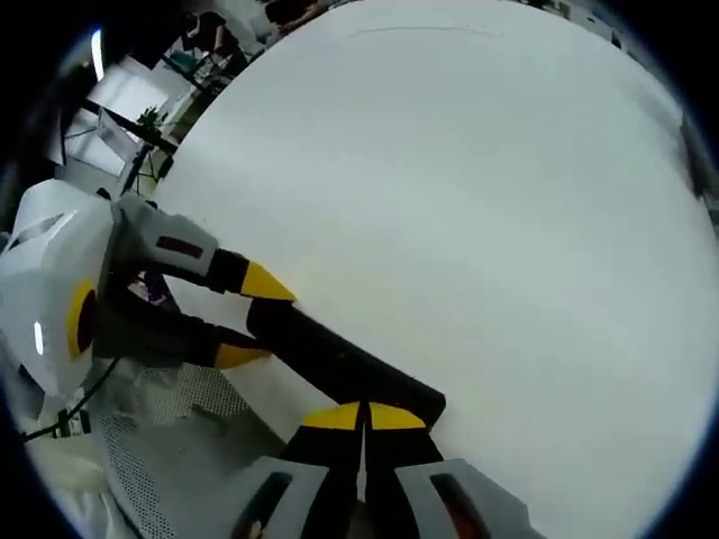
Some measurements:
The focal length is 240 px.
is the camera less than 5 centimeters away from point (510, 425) No
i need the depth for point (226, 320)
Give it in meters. 0.196 meters
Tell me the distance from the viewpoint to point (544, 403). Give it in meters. 0.097 meters
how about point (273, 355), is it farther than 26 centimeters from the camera No
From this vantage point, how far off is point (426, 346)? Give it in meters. 0.132 meters
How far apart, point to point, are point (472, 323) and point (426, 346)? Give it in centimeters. 3.0 centimeters
